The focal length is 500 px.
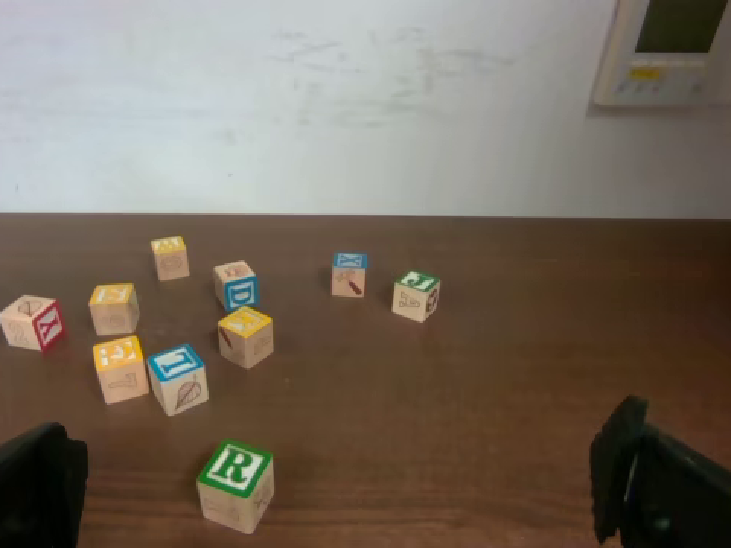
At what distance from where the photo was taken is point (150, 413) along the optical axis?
1.043 feet

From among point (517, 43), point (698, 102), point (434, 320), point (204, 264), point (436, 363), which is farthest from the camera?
point (698, 102)

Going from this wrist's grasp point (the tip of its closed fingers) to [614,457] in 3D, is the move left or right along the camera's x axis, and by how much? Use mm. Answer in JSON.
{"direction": "right", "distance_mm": 54}

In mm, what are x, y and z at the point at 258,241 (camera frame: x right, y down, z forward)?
(-122, -37, 549)

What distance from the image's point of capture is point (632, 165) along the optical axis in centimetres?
63.7

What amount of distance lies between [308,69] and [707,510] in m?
0.542

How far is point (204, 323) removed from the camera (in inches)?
16.12

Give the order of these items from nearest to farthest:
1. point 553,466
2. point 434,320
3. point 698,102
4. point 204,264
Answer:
1. point 553,466
2. point 434,320
3. point 204,264
4. point 698,102

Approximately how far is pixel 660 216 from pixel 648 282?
201 mm

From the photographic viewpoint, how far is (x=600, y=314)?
0.467m

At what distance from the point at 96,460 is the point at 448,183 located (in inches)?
19.13

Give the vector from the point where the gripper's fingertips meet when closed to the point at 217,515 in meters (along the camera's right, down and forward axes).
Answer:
(-0.068, 0.093, 0.159)

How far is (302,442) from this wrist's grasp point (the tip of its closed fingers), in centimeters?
22.7

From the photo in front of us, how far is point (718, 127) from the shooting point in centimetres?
62.3

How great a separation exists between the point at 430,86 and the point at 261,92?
189 mm

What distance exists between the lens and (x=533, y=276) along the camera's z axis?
519mm

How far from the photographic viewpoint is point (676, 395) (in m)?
0.377

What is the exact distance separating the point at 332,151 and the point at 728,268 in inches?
17.58

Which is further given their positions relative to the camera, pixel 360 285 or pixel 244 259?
pixel 244 259

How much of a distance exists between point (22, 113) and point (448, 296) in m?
0.513

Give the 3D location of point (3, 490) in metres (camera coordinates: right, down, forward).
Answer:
(-0.052, 0.031, 0.065)

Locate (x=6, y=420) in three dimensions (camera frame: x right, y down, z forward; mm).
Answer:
(-236, 97, 300)

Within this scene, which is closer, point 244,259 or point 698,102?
point 244,259

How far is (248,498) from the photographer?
238 mm

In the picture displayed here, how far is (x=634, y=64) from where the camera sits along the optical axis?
0.564 metres

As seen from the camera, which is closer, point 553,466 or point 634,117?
point 553,466

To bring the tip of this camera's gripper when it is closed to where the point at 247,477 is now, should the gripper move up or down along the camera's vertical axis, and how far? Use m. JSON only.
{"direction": "down", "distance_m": 0.069}
